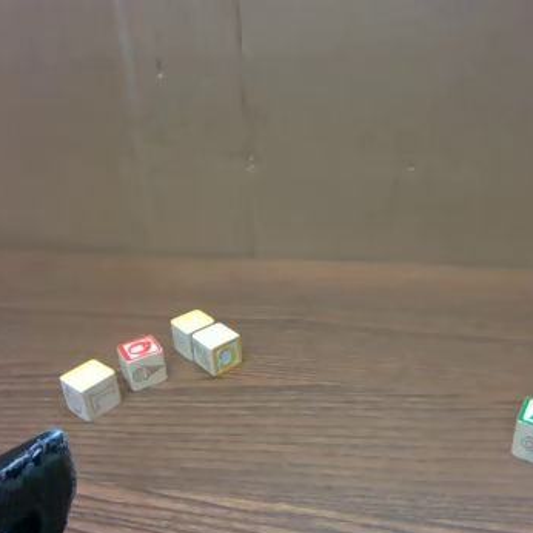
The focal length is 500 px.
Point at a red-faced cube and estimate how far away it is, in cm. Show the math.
Location: (139, 353)
Edge pixels: (135, 339), (150, 385)
Size in the image = √((150 - 135)² + (385 - 339)²) = 48 px
Real size ≈ 4.1 cm
Distance = focal length × real size / size in the image = 500 × 4.1 / 48 = 42.7 cm
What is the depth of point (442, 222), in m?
0.599
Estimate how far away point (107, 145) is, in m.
0.631
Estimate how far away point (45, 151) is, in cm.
65.0
